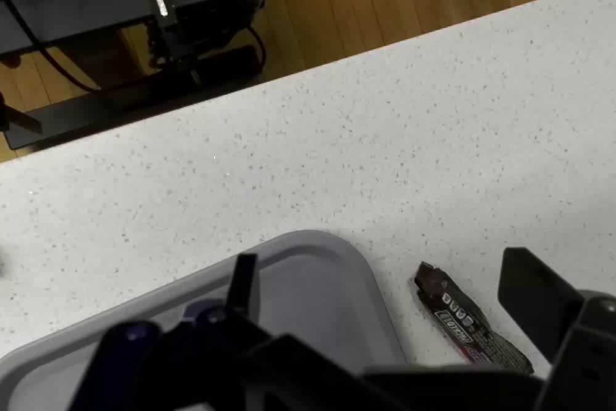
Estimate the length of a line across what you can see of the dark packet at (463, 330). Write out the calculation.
True size ≈ 3.4 cm
Edges: (452, 342), (483, 313)
Size in the image = √((483 − 452)² + (342 − 313)²) = 42 px
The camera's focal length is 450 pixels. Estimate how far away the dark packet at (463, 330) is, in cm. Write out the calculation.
Distance = focal length × true size / size in the image = 450 × 3.4 / 42 = 36.4 cm
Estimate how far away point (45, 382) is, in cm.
32.6
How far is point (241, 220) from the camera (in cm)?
34.7
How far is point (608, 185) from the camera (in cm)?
40.5
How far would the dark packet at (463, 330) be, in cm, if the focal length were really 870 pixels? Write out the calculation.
Distance = focal length × true size / size in the image = 870 × 3.4 / 42 = 70.4 cm
